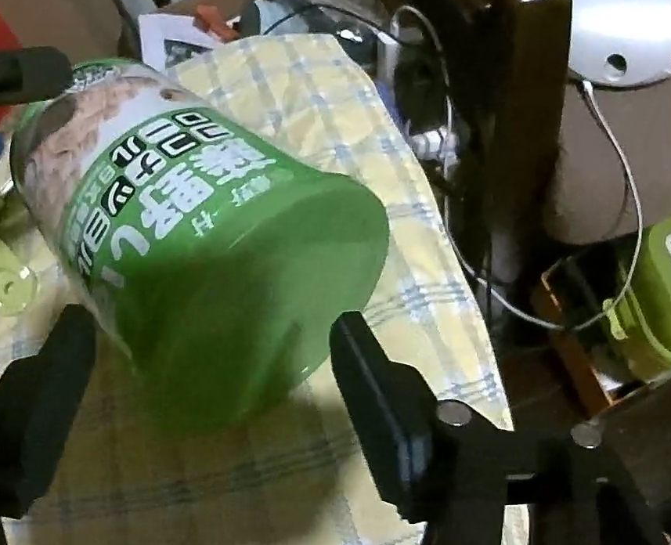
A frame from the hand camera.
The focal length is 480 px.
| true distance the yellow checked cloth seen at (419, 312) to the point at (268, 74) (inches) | 7.8 |
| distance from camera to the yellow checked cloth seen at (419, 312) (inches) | 8.1 |
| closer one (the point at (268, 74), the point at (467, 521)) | point at (467, 521) |
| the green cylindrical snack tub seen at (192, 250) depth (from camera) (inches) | 4.7 |
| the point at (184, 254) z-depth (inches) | 4.7 |
